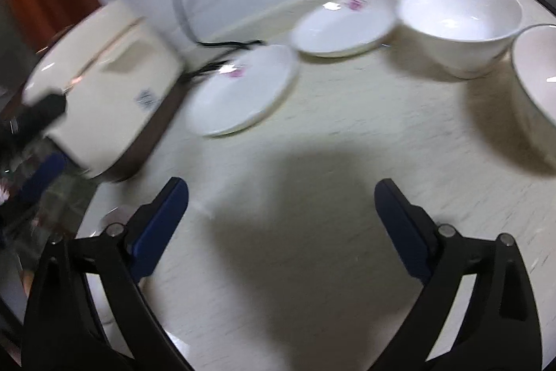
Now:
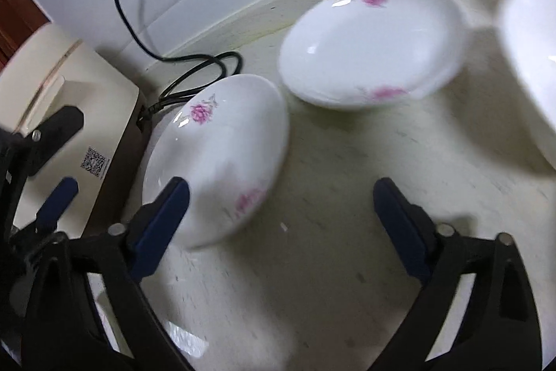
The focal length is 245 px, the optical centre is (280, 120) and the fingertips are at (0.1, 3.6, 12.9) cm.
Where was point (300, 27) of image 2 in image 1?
[308, 21]
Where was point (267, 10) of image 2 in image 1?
[286, 13]
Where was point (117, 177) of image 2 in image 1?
[159, 117]
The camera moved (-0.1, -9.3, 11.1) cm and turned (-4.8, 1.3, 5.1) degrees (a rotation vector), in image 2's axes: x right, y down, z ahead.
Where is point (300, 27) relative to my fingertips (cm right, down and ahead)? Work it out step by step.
In image 1: (308, 21)
Lens distortion: too large to triangulate
Depth ≈ 23.0 cm
Right of the camera ≈ 1.9 cm
Down from the camera ≈ -9.1 cm
Offset = (right, down, depth) - fingertips = (1.9, -9.1, 23.0) - (0.1, 3.6, 12.9) = (1.8, -12.7, 10.1) cm
Between the fingers? no
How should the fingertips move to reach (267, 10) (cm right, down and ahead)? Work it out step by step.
In image 1: (286, 13)
Lens distortion: too large to triangulate
Depth ≈ 30.6 cm
Right of the camera ≈ -1.8 cm
Down from the camera ≈ -14.8 cm
Offset = (right, down, depth) - fingertips = (-1.8, -14.8, 30.6) - (0.1, 3.6, 12.9) = (-1.9, -18.4, 17.7) cm
Between the fingers? no
